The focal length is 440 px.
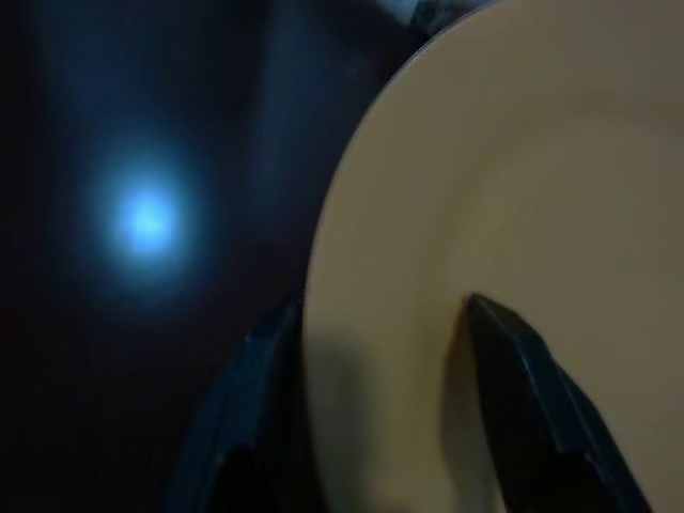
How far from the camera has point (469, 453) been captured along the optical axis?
0.10 meters

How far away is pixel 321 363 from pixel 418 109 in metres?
0.06

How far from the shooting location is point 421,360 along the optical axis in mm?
103

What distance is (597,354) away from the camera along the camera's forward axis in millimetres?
118

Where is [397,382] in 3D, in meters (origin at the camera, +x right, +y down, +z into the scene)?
(0.012, 0.029, 0.099)

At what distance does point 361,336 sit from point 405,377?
1.5 centimetres

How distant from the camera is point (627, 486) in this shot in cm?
6.4

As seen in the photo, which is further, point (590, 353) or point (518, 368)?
point (590, 353)

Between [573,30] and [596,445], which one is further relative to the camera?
[573,30]

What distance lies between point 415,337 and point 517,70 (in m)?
0.07

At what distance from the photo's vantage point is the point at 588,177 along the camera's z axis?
0.409 ft

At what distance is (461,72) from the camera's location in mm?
107

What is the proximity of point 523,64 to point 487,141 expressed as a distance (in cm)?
2.2

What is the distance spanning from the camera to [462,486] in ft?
0.34

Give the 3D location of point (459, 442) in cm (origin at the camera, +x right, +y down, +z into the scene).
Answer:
(2.7, 4.5, 10.5)

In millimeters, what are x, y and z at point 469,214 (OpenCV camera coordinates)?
(33, -11, 115)

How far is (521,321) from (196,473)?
0.221ft

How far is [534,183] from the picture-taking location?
0.12 meters

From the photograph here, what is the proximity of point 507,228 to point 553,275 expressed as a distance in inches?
0.72

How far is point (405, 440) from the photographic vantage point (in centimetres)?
9.8
